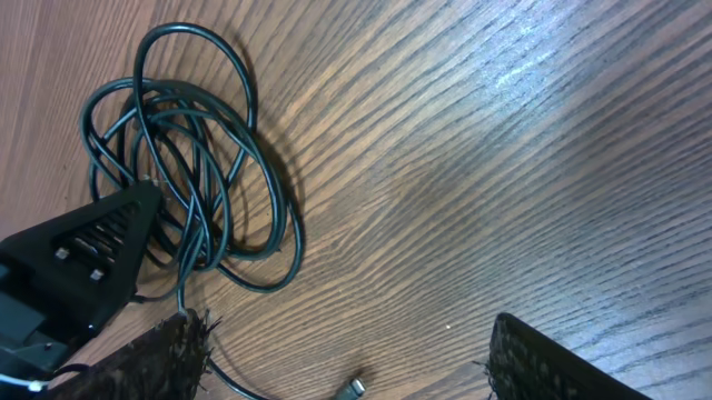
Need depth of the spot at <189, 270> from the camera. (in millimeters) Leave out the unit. 259
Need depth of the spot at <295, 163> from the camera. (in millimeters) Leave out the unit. 203
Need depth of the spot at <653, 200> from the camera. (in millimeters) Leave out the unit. 128
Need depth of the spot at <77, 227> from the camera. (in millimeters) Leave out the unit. 207
